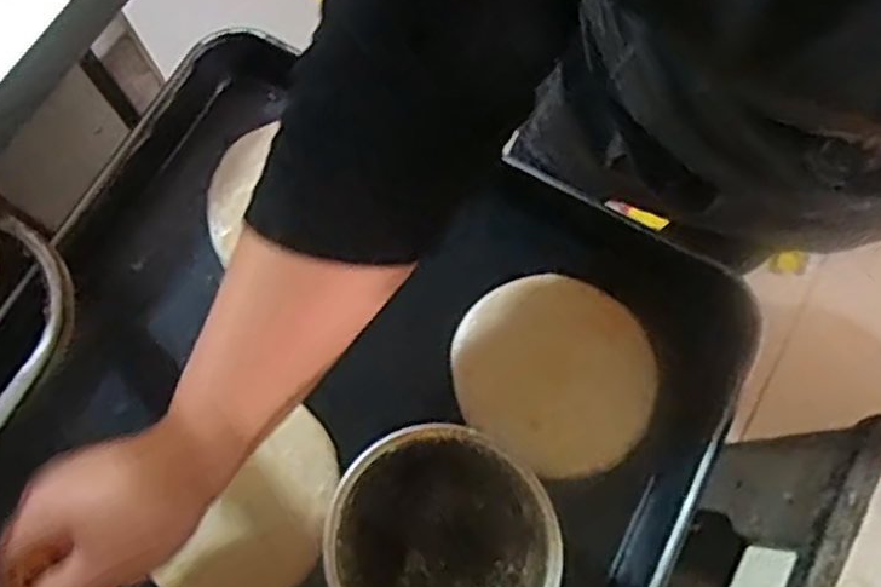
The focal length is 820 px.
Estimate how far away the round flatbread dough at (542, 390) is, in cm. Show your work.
Edge pixels: (450, 373), (659, 373)
True size: about 12.7 cm
Apparent size = 659 - 450 = 209 px
Distance from the camera = focal length * true size / apparent size = 820 * 12.7 / 209 = 49.8 cm
